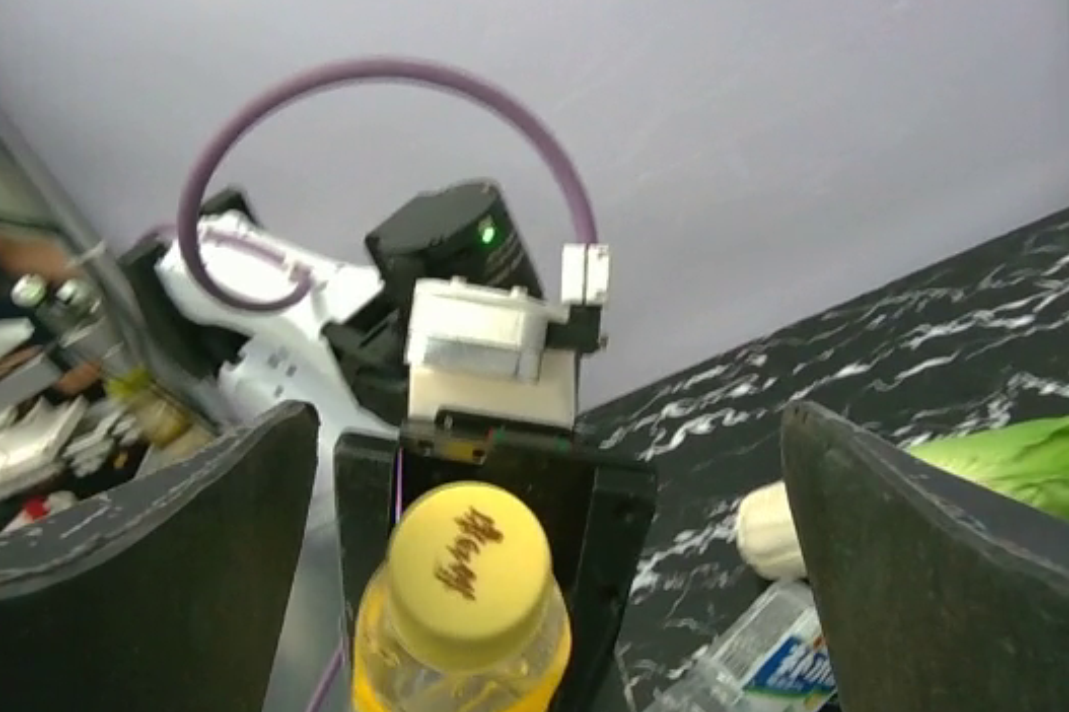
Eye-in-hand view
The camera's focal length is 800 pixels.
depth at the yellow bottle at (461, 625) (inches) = 5
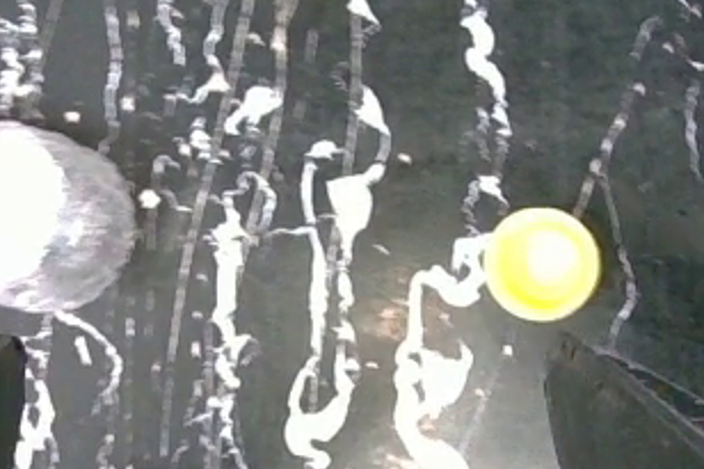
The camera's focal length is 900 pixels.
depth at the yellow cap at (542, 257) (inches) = 10
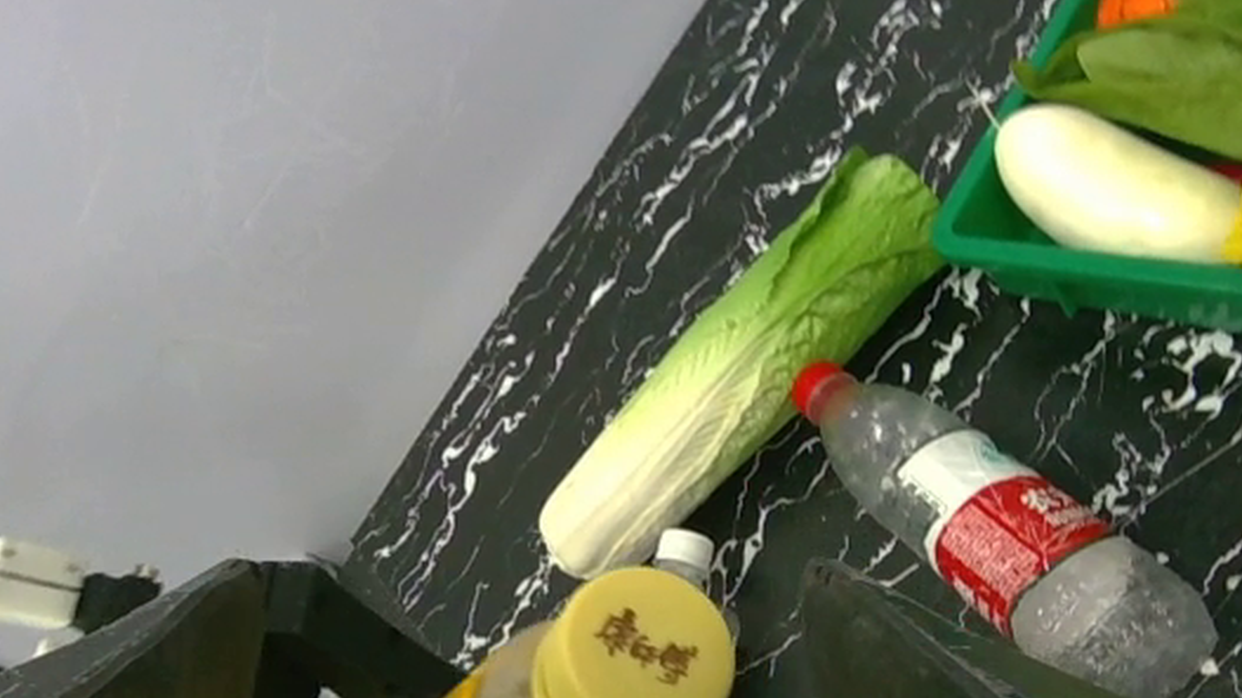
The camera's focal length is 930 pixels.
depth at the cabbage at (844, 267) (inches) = 19
